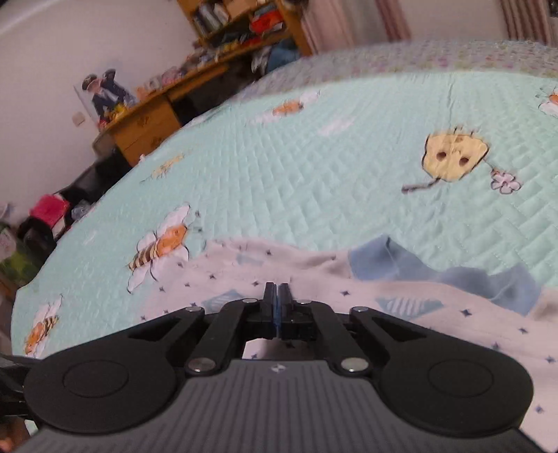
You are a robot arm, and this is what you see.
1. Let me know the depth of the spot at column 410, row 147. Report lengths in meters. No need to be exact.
The distance from the camera to the spot at column 410, row 147 is 0.26 m.
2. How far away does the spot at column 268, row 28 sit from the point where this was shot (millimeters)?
The depth of the spot at column 268, row 28 is 1655 mm.
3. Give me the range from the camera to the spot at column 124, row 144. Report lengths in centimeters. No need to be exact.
From where the picture was taken, the spot at column 124, row 144 is about 123 cm away.
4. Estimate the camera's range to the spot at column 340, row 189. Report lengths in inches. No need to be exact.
The depth of the spot at column 340, row 189 is 10 in.
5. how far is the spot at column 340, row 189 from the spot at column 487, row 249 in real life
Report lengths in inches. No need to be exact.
The real-world distance between the spot at column 487, row 249 and the spot at column 340, row 189 is approximately 6 in.
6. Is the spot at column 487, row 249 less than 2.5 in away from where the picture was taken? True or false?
false
